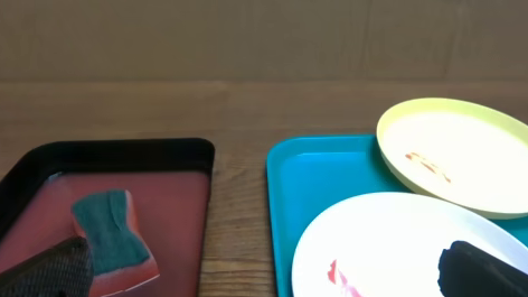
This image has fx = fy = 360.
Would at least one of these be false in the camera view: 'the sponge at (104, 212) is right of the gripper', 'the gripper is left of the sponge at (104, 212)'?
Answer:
Yes
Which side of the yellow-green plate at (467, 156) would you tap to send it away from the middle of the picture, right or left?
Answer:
Left
